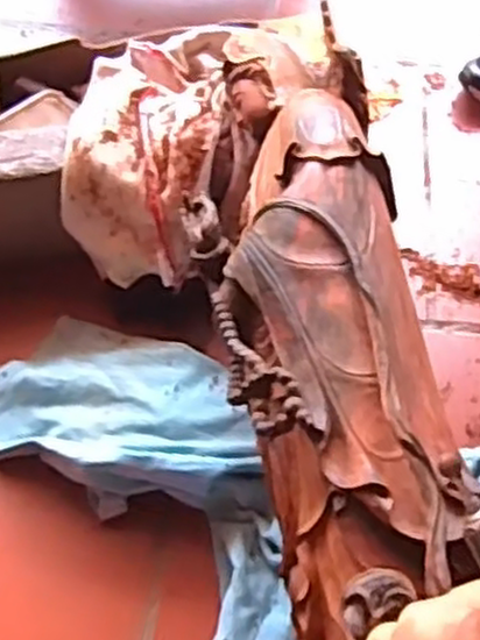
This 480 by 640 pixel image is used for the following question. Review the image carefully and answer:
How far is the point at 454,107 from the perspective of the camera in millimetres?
1018

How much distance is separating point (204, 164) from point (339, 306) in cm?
25.4

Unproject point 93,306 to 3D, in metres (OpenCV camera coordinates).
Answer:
(-0.140, -0.015, 0.859)

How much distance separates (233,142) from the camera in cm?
77.8

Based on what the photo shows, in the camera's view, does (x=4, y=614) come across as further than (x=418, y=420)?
Yes

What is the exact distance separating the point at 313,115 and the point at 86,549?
0.391m

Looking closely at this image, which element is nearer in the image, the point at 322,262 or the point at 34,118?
the point at 322,262

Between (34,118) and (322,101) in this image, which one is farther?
(34,118)

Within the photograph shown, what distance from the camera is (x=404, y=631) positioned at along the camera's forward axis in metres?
0.308

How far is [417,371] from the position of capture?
570mm

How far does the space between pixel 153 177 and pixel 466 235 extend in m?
0.351

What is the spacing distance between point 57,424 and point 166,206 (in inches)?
8.07

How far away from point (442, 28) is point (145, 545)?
76.2 centimetres

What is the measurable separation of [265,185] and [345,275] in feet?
0.446

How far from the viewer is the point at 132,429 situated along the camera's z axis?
0.741 m

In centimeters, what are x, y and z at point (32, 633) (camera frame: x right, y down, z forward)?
(-15.3, 22.9, 70.7)

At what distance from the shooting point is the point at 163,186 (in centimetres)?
76.2

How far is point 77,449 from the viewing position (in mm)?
721

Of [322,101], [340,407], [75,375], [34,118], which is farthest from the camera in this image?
[34,118]

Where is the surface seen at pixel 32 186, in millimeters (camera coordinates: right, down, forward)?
(-189, -123, 797)

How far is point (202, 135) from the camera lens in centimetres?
76.5

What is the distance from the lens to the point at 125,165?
0.765 metres

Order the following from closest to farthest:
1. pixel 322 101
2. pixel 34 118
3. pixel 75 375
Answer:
pixel 322 101, pixel 75 375, pixel 34 118
